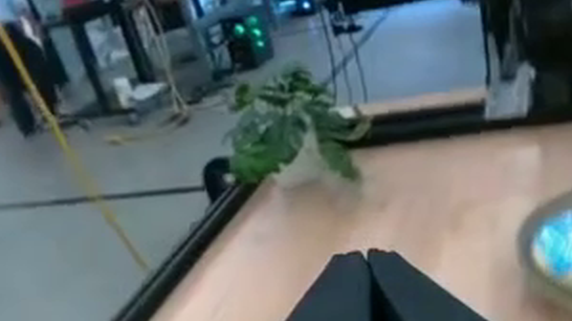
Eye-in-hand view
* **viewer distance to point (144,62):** 174.4 in.
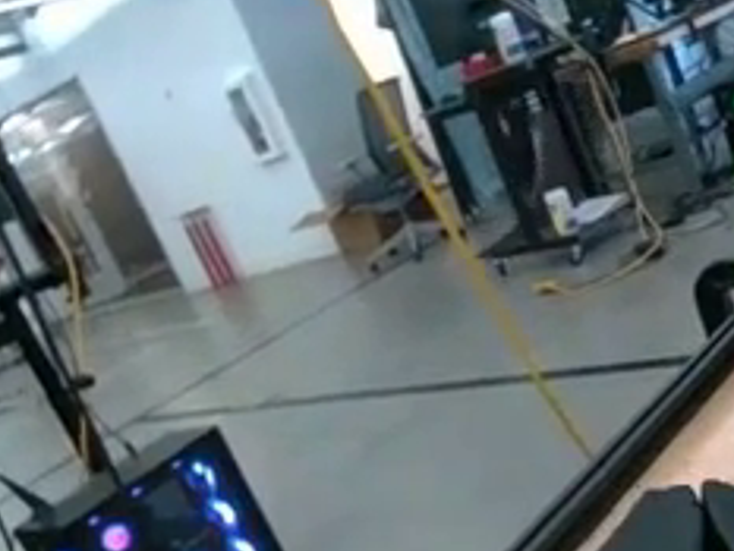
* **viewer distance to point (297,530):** 115.2 in.
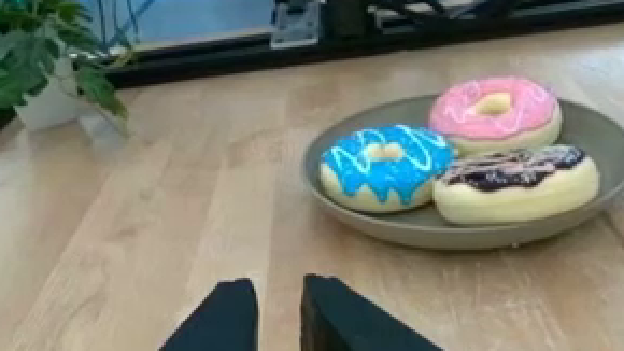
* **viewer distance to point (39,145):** 24.6 in.
